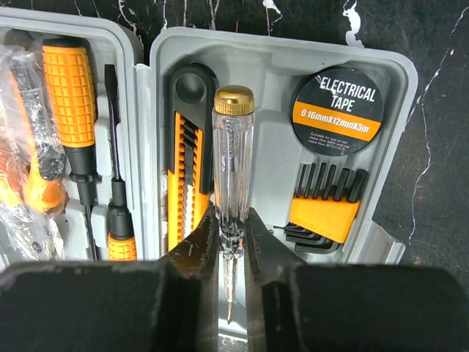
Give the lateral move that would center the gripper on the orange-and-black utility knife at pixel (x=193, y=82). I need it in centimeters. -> Maybe 2.0 cm left.
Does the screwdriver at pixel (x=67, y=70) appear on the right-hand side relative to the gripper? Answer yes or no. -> No
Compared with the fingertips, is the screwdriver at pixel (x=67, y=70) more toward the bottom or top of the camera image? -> The screwdriver at pixel (x=67, y=70) is nearer the top of the camera image than the fingertips.
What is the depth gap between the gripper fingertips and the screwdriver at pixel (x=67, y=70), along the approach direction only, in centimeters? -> Something like 5.6 cm.
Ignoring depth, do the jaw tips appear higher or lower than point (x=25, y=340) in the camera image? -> The jaw tips are higher in the camera image.
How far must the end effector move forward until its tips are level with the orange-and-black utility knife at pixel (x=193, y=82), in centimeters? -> Estimated 4.5 cm.
